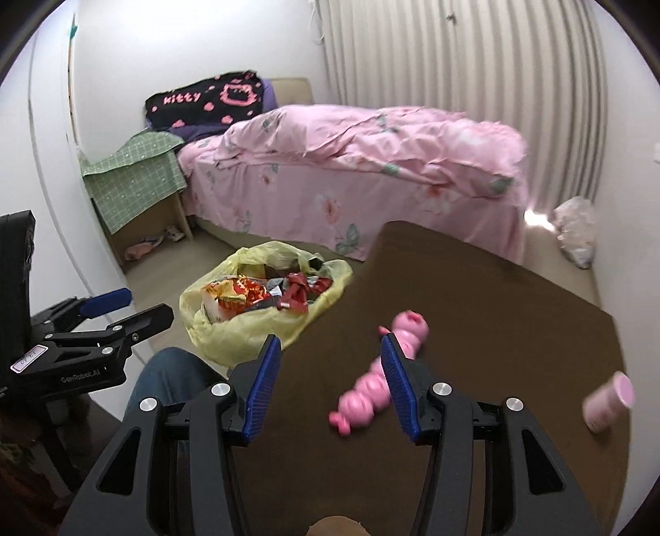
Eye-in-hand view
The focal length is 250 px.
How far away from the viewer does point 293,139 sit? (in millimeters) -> It's roughly 618 mm from the lens.
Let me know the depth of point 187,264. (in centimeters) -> I'd estimate 138.7 cm.
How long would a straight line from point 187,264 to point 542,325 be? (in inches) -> It's about 64.4 in.
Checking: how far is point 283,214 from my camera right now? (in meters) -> Looks like 0.883 m.
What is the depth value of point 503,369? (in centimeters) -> It's roughly 23.9 cm from the lens.
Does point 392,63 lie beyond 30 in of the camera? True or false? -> true
